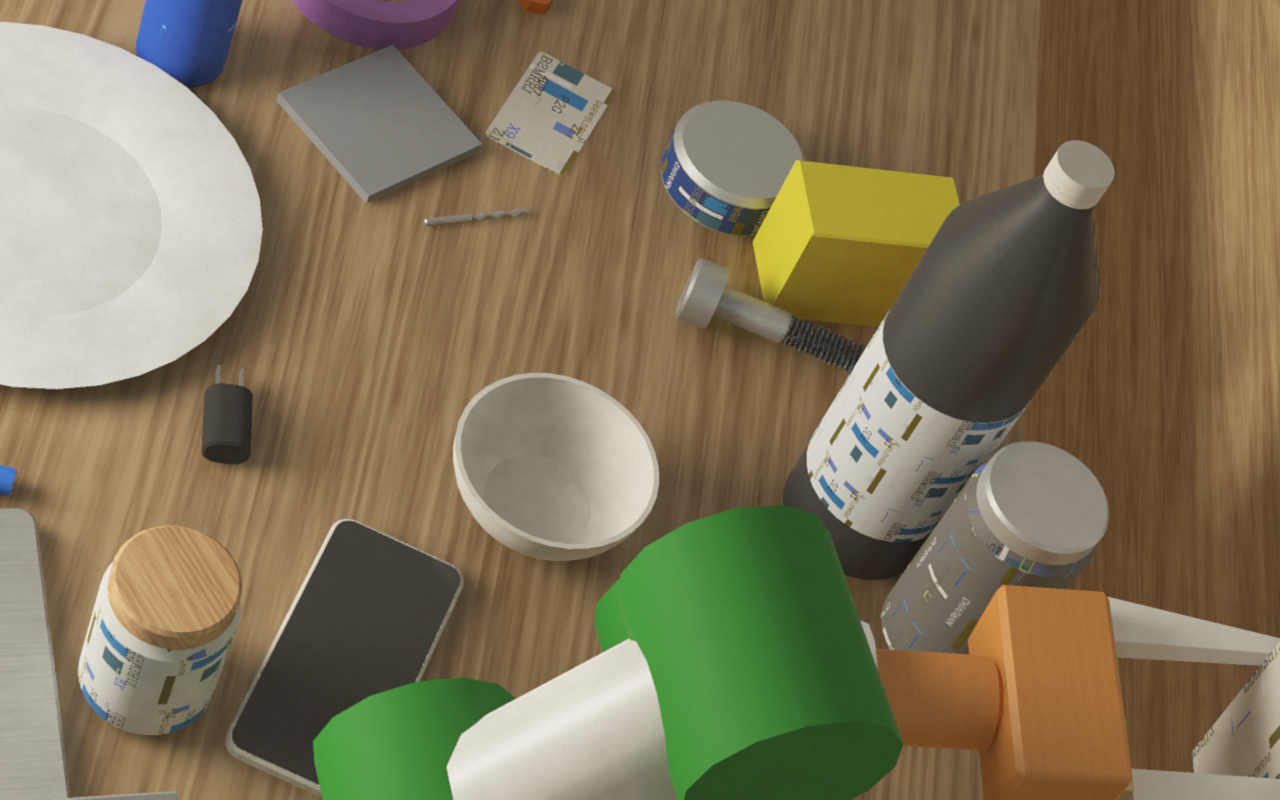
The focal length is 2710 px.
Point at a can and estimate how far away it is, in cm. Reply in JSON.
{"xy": [728, 165], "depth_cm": 162.5}
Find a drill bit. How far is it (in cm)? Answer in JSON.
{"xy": [471, 217], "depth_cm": 158.1}
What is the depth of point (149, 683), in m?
1.280
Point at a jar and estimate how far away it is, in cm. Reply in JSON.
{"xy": [997, 543], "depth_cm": 138.9}
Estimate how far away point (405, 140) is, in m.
1.596
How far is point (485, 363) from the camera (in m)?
1.525
